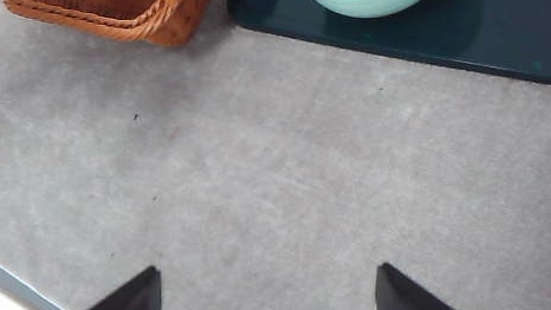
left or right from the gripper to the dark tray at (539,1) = right
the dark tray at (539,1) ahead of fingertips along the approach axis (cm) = 24.0
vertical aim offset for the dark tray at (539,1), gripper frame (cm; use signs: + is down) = -4.0
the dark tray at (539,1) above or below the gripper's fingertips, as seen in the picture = above
